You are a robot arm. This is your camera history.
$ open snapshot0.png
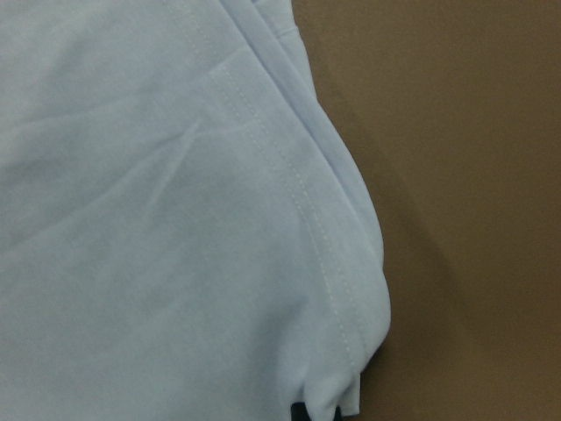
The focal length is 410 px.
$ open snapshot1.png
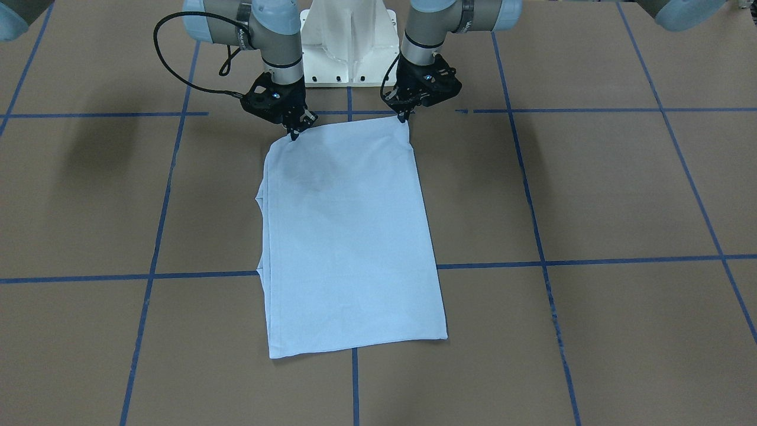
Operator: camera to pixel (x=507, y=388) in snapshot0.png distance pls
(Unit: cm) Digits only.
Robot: 15
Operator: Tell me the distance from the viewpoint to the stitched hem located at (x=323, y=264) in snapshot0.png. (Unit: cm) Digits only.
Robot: 15
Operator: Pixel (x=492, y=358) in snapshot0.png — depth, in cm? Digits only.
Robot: 15
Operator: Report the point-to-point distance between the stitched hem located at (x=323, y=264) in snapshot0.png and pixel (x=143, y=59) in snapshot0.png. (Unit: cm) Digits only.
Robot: 12
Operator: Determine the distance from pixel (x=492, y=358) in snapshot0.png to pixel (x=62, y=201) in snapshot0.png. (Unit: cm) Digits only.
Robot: 18
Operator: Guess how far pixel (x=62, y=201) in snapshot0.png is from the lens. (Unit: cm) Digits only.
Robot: 17
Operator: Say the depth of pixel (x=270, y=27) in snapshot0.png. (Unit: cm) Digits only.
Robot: 17
